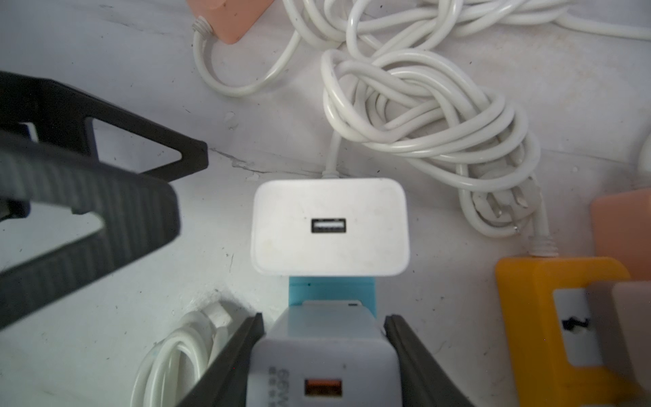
How far is the spot at pixel (312, 109) from where the picture was taken? Reply in plain English. -> Roughly 0.185 m from the viewpoint.
Which has the larger depth value, the spot at pixel (473, 173) or the spot at pixel (163, 51)? Reply in plain English. -> The spot at pixel (163, 51) is further.
I want the depth gap: how far behind the spot at pixel (315, 363) is the spot at pixel (322, 207)? Reply in plain English. -> Roughly 0.021 m.
i need the depth for the spot at pixel (250, 309)
Reply in plain English. -> Roughly 0.158 m.
Report the depth value at the spot at pixel (571, 40). Reply in plain English. -> Looks like 0.179 m.
Length of the straight line joining the spot at pixel (312, 109) and the spot at pixel (315, 363)? Reply in plain English. -> About 0.165 m, straight-line.
Let me check the distance from the spot at pixel (250, 309) to the spot at pixel (473, 173). Reply in plain English. -> Roughly 0.175 m in a straight line.
